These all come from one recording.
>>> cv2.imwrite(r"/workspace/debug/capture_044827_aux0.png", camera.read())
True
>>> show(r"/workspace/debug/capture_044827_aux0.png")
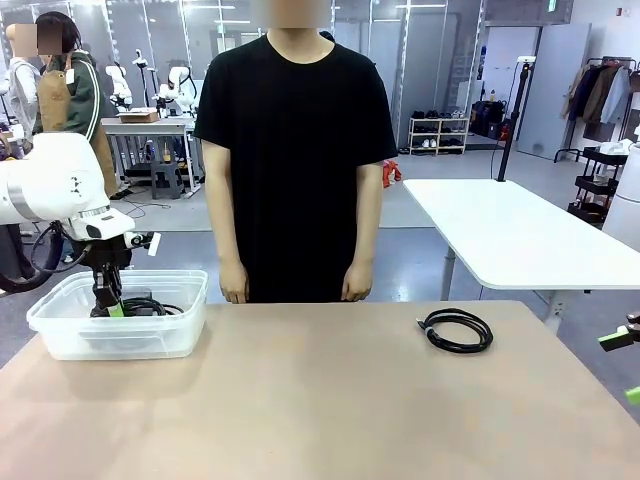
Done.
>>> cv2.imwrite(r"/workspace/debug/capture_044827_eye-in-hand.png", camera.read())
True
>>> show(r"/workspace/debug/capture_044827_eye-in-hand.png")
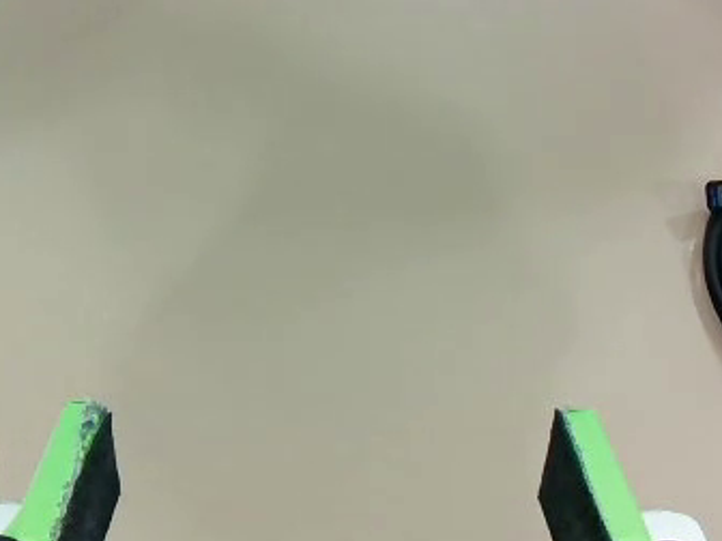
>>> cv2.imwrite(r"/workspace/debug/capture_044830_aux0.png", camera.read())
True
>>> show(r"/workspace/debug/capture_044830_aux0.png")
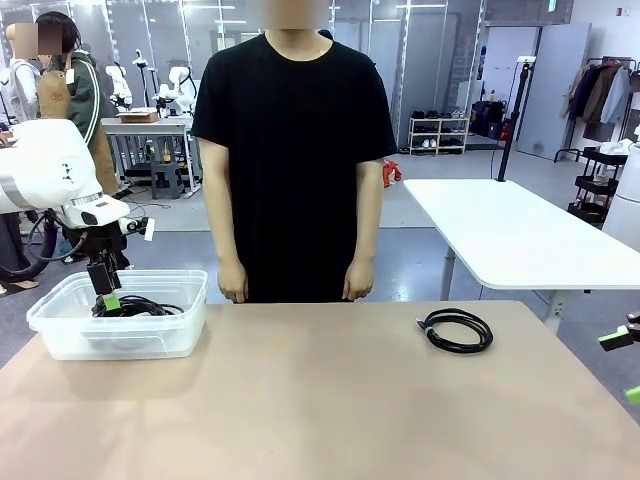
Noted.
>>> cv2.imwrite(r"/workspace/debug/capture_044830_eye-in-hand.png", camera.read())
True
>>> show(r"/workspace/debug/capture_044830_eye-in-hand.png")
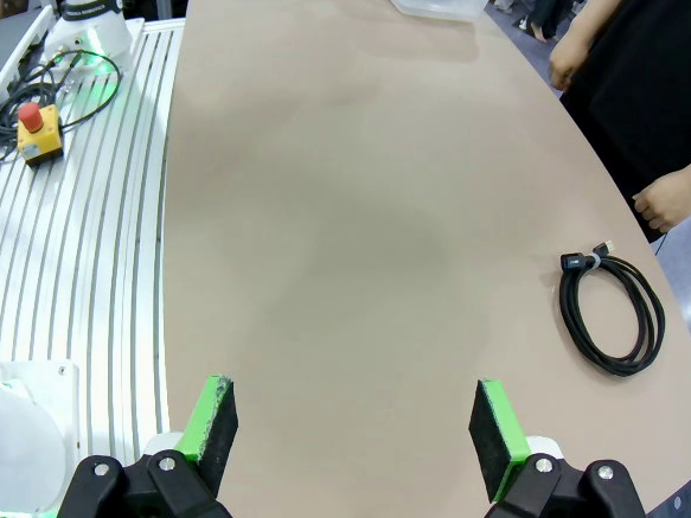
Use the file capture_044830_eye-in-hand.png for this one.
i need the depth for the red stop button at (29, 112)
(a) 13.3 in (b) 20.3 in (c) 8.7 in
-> b
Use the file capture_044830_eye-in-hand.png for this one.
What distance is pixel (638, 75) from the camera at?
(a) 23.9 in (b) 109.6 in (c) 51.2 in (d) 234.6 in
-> a
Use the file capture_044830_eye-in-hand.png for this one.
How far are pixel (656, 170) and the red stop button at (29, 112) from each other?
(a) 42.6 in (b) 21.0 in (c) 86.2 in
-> a
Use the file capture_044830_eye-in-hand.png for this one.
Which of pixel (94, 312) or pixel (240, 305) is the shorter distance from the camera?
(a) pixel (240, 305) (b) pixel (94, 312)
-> a
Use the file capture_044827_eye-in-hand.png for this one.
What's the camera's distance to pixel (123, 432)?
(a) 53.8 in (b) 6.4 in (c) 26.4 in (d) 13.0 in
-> d
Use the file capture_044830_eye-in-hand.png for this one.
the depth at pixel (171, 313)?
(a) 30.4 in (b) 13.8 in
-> b
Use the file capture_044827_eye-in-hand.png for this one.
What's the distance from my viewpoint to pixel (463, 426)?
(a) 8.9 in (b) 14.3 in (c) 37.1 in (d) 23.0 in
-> b
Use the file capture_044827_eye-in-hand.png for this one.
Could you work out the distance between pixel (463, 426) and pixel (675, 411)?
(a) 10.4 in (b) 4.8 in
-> b
